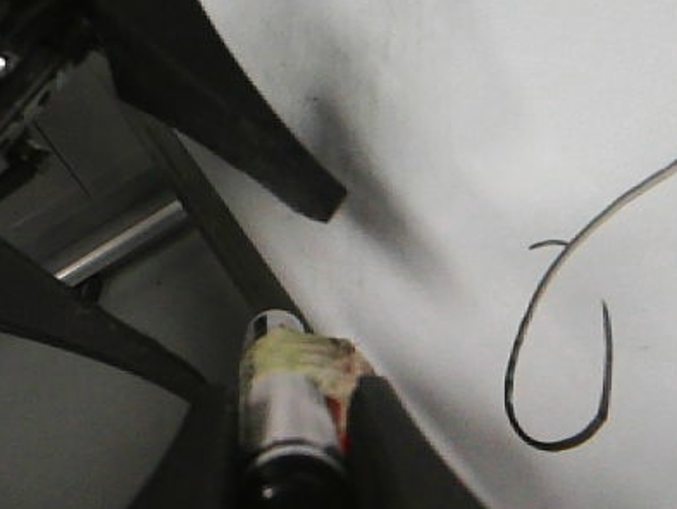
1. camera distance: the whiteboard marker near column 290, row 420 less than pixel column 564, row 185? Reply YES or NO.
YES
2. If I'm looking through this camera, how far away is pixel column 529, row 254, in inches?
I'd estimate 10.1in.
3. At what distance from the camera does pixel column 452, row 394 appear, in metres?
Roughly 0.284m from the viewpoint.
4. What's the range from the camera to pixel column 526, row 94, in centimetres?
Around 25.2cm.
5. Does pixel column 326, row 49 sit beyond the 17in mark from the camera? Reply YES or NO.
NO
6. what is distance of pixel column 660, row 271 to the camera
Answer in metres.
0.224m, roughly.
